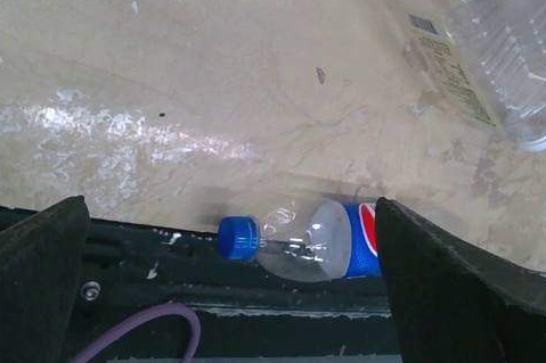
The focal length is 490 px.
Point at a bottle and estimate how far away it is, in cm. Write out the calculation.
Location: (308, 238)
Endpoints: (299, 198), (299, 280)
Size in pixels = 280 - 198 = 82 px
True size: about 6.7 cm
Depth = focal length * true size / size in pixels = 490 * 6.7 / 82 = 40.0 cm
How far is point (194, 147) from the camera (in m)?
0.344
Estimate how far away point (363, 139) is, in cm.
41.0
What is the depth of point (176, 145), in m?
0.338
